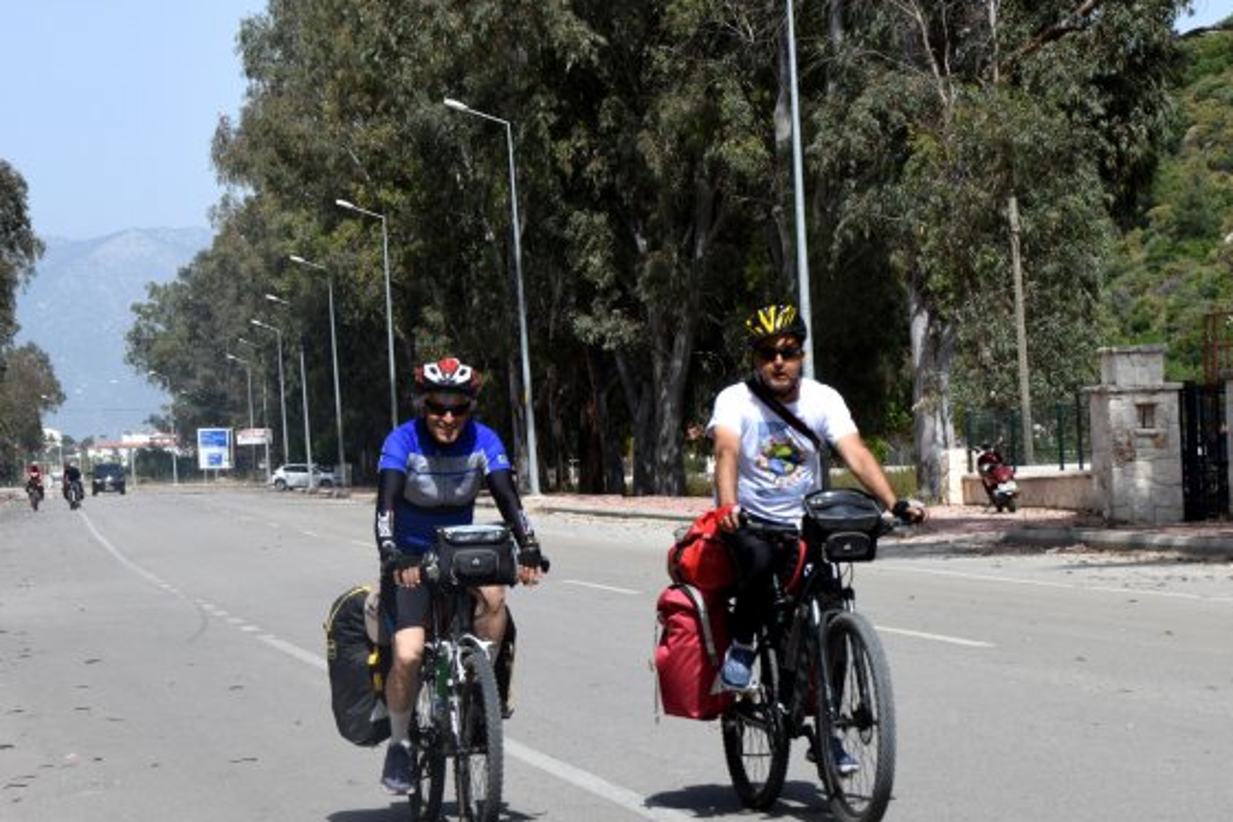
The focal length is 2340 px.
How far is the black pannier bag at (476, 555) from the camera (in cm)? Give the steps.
Edge pixels: (424, 558), (517, 558)
Physical size ~ 33.3 cm
Apparent size = 517 - 424 = 93 px
Distance = focal length * physical size / apparent size = 2340 * 33.3 / 93 = 837.9 cm
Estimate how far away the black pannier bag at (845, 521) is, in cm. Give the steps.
Edge pixels: (802, 527), (889, 527)
Physical size ~ 30.4 cm
Apparent size = 889 - 802 = 87 px
Distance = focal length * physical size / apparent size = 2340 * 30.4 / 87 = 817.7 cm
